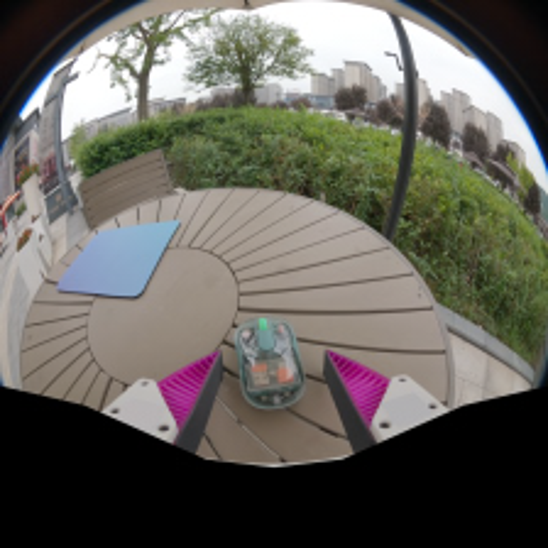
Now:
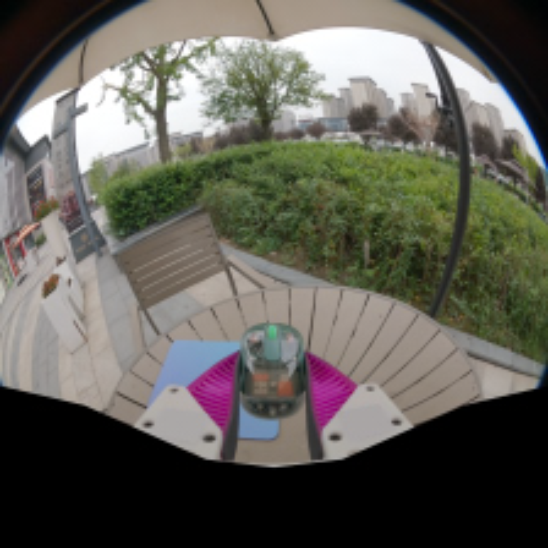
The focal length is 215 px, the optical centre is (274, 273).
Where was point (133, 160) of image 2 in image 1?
[113, 124]
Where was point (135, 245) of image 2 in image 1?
[95, 177]
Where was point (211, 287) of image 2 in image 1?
hidden
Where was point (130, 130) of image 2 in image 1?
[114, 94]
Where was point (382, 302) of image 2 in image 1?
[299, 200]
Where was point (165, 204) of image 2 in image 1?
hidden
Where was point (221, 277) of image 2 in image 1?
hidden
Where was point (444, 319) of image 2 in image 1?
hidden
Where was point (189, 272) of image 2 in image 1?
[137, 201]
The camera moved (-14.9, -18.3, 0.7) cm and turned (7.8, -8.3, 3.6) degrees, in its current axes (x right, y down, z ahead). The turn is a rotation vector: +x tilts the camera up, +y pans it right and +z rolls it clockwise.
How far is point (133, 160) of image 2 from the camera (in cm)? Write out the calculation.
Match in image 1: (113, 124)
Lens distortion: too large to triangulate
Depth by eye ≈ 361.6 cm
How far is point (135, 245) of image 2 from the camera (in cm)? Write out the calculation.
Match in image 1: (95, 177)
Lens distortion: too large to triangulate
Depth by eye ≈ 81.2 cm
